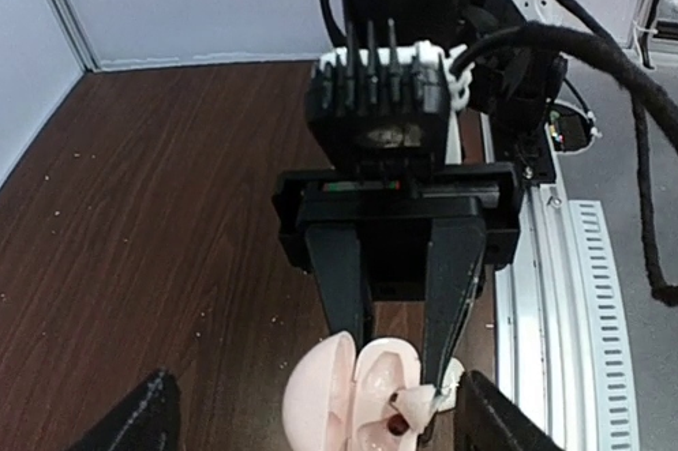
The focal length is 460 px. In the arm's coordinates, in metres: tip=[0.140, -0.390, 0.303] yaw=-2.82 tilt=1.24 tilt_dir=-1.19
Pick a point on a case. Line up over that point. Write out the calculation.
Case: at (334, 418)
Where the gripper would land: (335, 429)
Offset right in the picture ≈ -0.001 m
Offset up in the picture ≈ 0.004 m
Picture right, in the arm's axes = (cos(yaw), sin(yaw)) = (cos(-2.82), sin(-2.82)) = (-0.949, -0.316)
Picture up, in the arm's axes = (-sin(yaw), cos(yaw)) = (0.316, -0.949)
Move = offset right · picture right + offset up · picture up = -0.001 · (-0.949, -0.316) + 0.004 · (0.316, -0.949) = (0.002, -0.003) m
Goal = tip + move = (0.140, -0.390) + (0.002, -0.003) = (0.142, -0.393) m
Length of the move = √(0.002² + (-0.003)²) = 0.004 m
Lined up before the move (within 0.02 m)? 0.004 < 0.02, so yes
